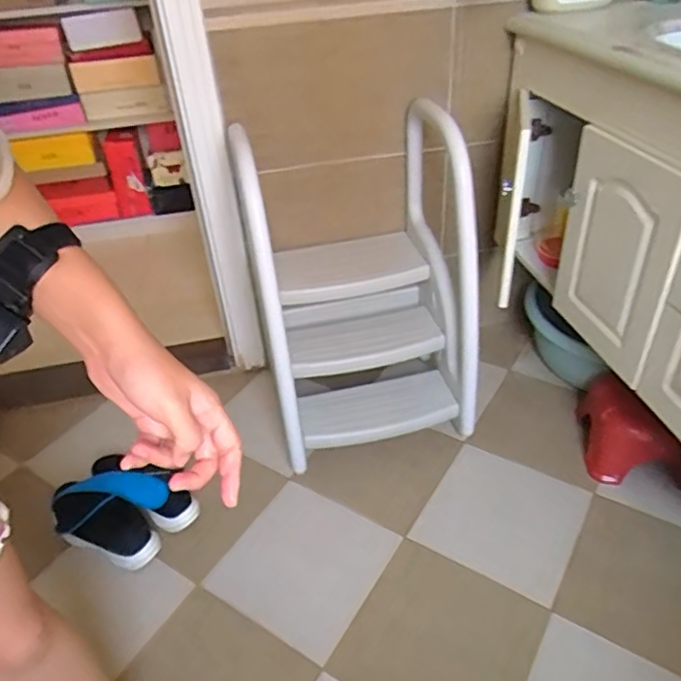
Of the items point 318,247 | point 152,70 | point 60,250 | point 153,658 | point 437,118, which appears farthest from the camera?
point 152,70

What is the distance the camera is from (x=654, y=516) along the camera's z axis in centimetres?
116.2

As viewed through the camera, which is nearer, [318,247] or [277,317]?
[277,317]

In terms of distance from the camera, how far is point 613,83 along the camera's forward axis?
93.8 cm

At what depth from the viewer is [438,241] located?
4.691 feet

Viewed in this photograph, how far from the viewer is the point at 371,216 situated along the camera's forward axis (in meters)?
1.426

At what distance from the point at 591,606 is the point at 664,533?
21.2 cm

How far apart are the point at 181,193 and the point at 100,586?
1.482 meters

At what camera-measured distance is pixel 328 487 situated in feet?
4.291

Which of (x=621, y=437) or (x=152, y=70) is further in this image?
(x=152, y=70)

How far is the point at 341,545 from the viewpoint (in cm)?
119.3

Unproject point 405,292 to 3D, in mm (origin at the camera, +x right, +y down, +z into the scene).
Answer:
(155, -115, 1393)

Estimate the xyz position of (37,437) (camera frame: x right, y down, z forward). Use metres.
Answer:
(-0.751, 0.242, 1.437)

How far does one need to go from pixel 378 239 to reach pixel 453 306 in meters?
0.269

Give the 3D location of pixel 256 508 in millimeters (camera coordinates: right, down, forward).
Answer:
(-182, 365, 1257)

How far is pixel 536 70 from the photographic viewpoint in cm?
118.7

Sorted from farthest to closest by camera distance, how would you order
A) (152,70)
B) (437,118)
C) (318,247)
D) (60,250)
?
1. (152,70)
2. (318,247)
3. (437,118)
4. (60,250)

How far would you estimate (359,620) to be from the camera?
1.068 m

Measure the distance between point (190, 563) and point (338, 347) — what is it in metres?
0.561

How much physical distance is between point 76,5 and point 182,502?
170.0 centimetres

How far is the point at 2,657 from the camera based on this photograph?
596 mm

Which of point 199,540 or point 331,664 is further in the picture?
point 199,540

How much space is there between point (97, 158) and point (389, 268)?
136.8 centimetres
